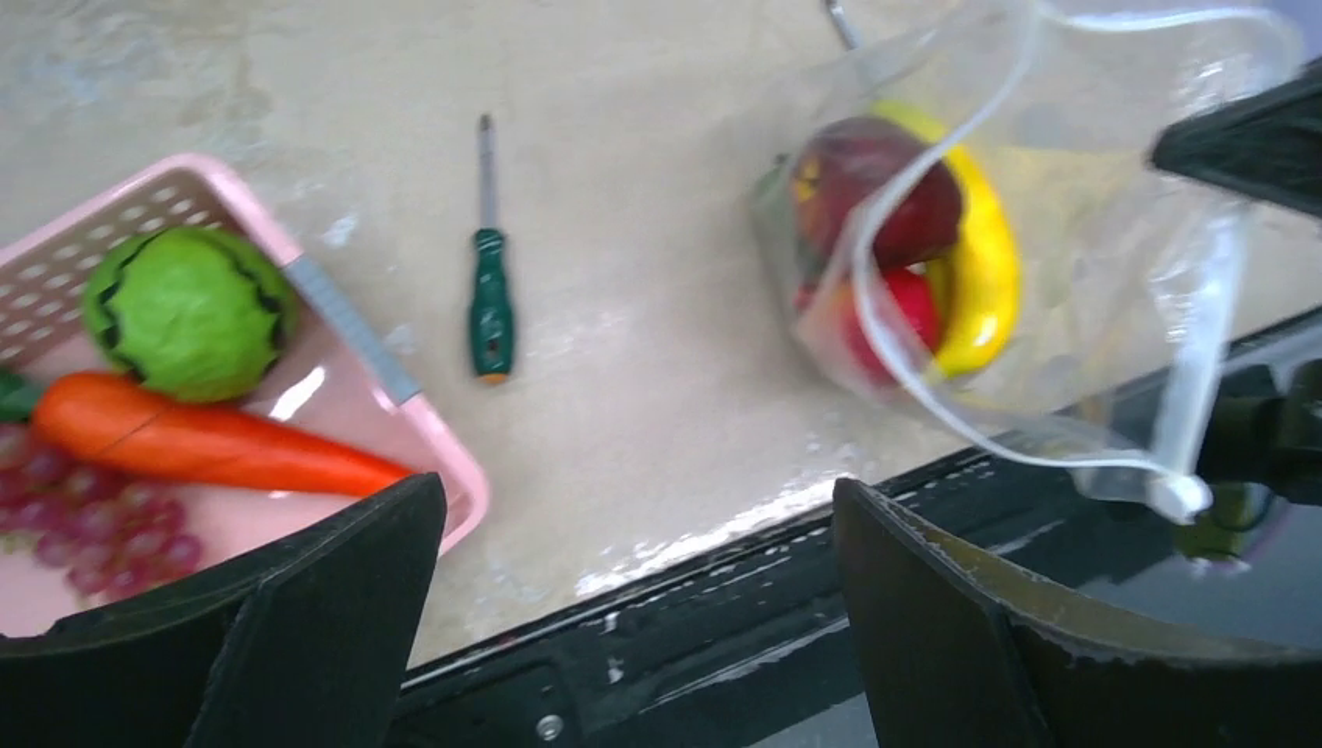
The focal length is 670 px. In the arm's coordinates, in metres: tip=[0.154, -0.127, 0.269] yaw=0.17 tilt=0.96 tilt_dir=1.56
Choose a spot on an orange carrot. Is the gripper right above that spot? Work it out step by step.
Orange carrot: at (125, 429)
Spot straight below the gripper: (546, 458)
Gap right in the image: about -0.198 m
Gap up in the image: about 0.014 m
Image right, in the arm's axes = (cos(yaw), sin(yaw)) = (cos(0.17), sin(0.17)) = (0.986, 0.169)
Image up, in the arm's axes = (-sin(yaw), cos(yaw)) = (-0.169, 0.986)
Move = gap right * image right + gap up * image up = -0.198 * (0.986, 0.169) + 0.014 * (-0.169, 0.986) = (-0.198, -0.020) m
New position = tip + move = (0.154, -0.127) + (-0.198, -0.020) = (-0.044, -0.147) m
Length of the move = sqrt((-0.198)^2 + (-0.020)^2) = 0.199 m
Lined up (within 0.02 m)? 0.199 >= 0.02, so no
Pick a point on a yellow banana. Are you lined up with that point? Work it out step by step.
Yellow banana: at (975, 273)
Spot straight below the gripper: (546, 458)
Gap right in the image: about 0.211 m
Gap up in the image: about 0.099 m
Image right, in the arm's axes = (cos(yaw), sin(yaw)) = (cos(0.17), sin(0.17)) = (0.986, 0.169)
Image up, in the arm's axes = (-sin(yaw), cos(yaw)) = (-0.169, 0.986)
Move = gap right * image right + gap up * image up = 0.211 * (0.986, 0.169) + 0.099 * (-0.169, 0.986) = (0.191, 0.133) m
New position = tip + move = (0.154, -0.127) + (0.191, 0.133) = (0.345, 0.006) m
Length of the move = sqrt(0.191^2 + 0.133^2) = 0.233 m
Lined up (within 0.02 m)? 0.233 >= 0.02, so no
